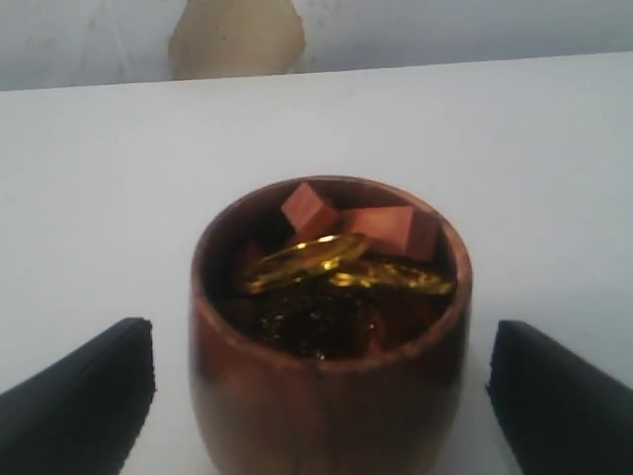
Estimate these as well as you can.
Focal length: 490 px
Figure out the distance from the fingertips to the small brown wooden cup near (331, 397). Roughly is fine.
around 1 inch

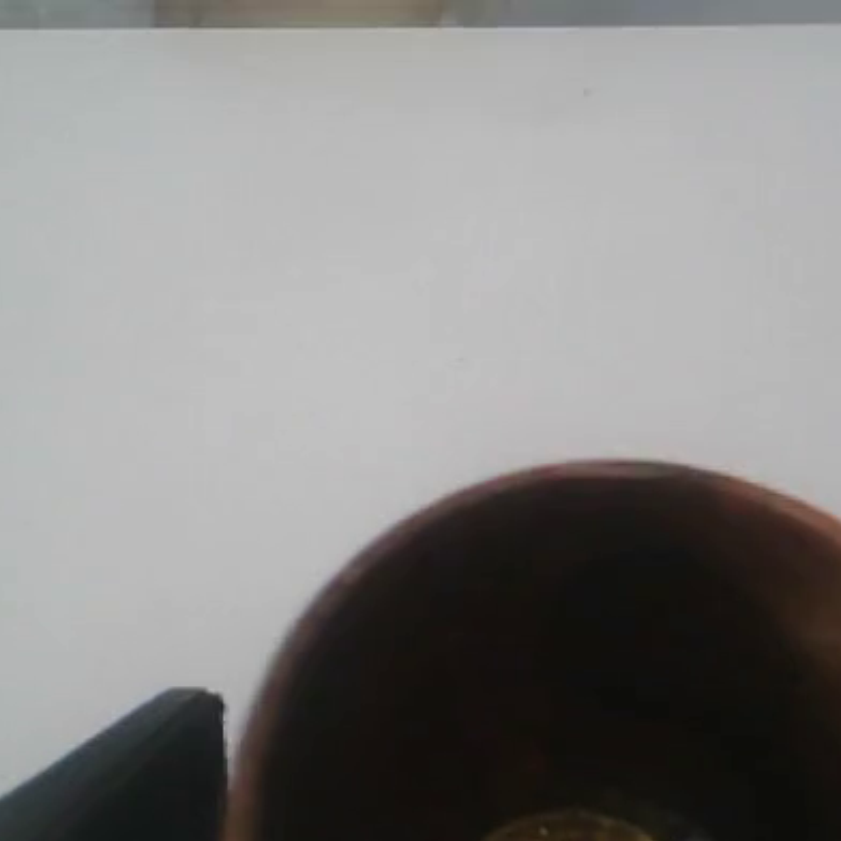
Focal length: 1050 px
Figure out the distance from the fingertips to the brown wooden cup near (782, 646). Roughly is fine.
around 1 inch

